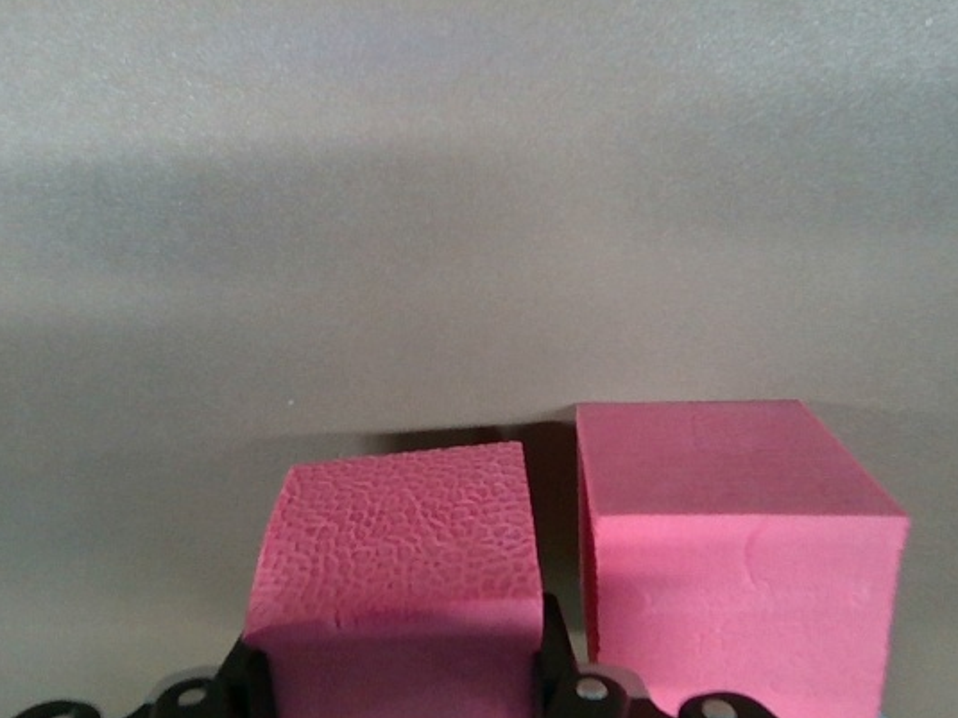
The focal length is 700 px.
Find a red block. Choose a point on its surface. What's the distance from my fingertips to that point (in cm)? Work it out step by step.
Where the fingertips would meet: pixel (409, 622), depth ≈ 16.4 cm
Red block: pixel (400, 554), depth ≈ 14.6 cm
Ahead = object depth − fingertip depth = 14.6 − 16.4 = -1.8 cm
Right of the fingertips ≈ -0.1 cm
Down from the fingertips ≈ -2.1 cm
Straight-line distance = √(ahead² + right² + down²) = √((-1.8)² + (-0.1)² + (-2.1)²) = 2.8 cm
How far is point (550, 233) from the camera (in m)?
0.179
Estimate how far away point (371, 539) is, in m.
0.151
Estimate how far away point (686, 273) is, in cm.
17.8
